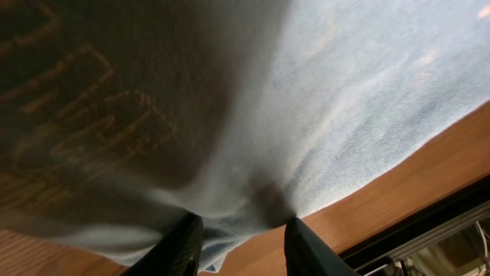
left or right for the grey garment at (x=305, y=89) Right
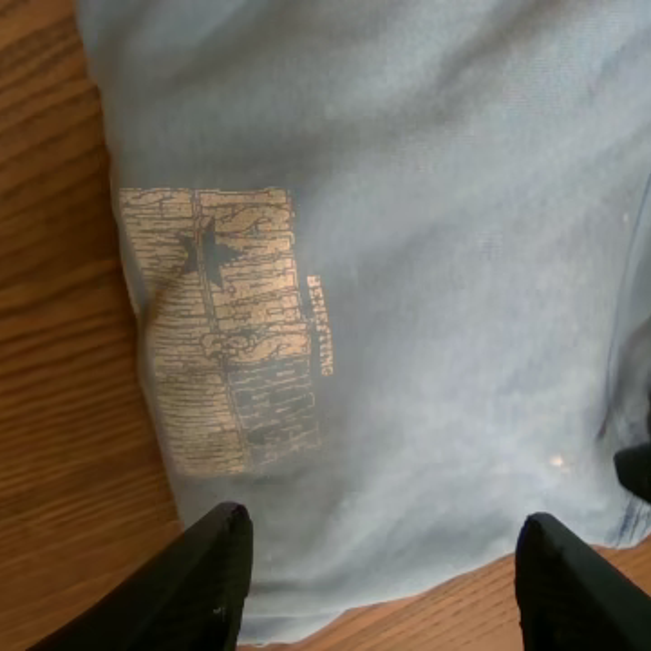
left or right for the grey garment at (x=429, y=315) Right
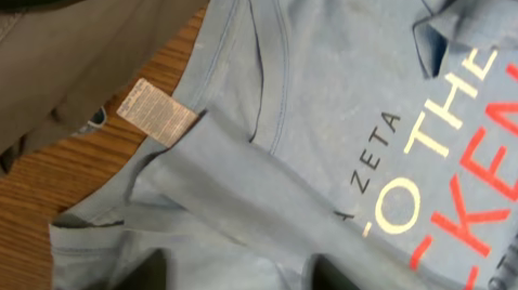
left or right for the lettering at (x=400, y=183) Right
